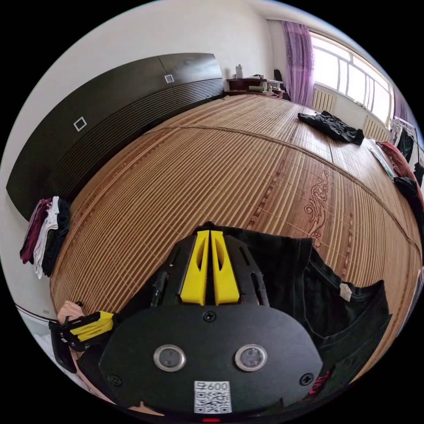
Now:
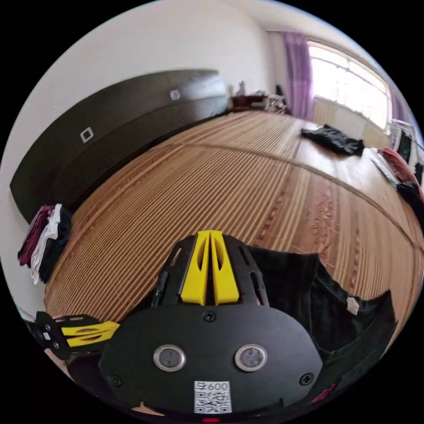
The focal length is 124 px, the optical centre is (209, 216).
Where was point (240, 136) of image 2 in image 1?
[236, 119]
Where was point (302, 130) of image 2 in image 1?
[299, 115]
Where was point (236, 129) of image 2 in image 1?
[233, 112]
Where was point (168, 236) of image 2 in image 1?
[167, 215]
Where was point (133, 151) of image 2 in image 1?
[127, 136]
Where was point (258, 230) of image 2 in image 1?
[253, 207]
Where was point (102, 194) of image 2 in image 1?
[99, 181]
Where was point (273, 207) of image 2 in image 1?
[268, 186]
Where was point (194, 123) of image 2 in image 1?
[189, 106]
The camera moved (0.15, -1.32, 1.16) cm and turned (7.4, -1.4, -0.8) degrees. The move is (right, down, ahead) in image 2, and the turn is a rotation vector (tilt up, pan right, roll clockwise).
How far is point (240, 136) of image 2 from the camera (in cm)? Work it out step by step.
Match in image 1: (236, 119)
Lens distortion: too large to triangulate
Estimated depth ≈ 55.7 cm
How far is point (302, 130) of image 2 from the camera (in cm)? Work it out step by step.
Match in image 1: (299, 115)
Lens distortion: too large to triangulate
Estimated depth ≈ 49.2 cm
